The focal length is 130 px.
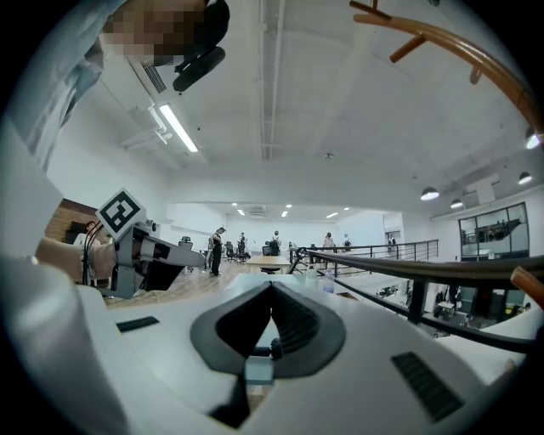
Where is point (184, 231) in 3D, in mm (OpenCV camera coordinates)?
(-3483, 556, 4362)

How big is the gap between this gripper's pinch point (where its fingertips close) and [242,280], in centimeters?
120.1

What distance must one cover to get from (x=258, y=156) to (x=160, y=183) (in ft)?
9.830

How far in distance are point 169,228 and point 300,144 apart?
460.0cm

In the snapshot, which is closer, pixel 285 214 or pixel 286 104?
pixel 286 104

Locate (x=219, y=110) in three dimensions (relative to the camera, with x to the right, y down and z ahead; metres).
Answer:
(-1.066, -2.108, 1.985)

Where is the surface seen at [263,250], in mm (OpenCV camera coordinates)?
(-305, 1038, 3927)

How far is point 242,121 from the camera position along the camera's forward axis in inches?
91.72

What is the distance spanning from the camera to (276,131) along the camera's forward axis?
106.26 inches

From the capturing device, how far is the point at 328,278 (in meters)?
0.715

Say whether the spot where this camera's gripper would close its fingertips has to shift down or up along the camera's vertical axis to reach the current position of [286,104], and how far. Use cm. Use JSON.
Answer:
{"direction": "up", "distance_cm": 225.6}

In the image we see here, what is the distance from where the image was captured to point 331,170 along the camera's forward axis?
138.01 inches

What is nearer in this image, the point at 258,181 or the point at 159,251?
the point at 159,251

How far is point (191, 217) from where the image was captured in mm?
4658

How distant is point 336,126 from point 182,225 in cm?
573.1

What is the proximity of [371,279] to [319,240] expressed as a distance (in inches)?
97.63

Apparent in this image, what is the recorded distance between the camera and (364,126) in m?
2.285

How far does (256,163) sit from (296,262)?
2.959 meters

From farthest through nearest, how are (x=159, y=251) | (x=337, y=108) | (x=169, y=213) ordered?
(x=169, y=213) > (x=337, y=108) > (x=159, y=251)

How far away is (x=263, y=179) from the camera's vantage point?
3418mm

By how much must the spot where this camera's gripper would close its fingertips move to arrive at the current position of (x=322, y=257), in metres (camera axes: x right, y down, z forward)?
(0.535, 0.377, 1.190)

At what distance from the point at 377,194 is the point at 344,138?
7.196ft

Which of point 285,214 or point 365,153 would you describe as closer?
point 365,153

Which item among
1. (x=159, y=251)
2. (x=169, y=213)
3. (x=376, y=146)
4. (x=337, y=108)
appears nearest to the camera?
(x=159, y=251)

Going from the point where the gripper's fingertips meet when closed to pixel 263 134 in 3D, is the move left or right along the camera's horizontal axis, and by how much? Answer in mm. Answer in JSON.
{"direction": "left", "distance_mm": 230}

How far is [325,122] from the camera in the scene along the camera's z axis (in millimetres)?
2329

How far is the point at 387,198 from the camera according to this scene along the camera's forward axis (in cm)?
350.6
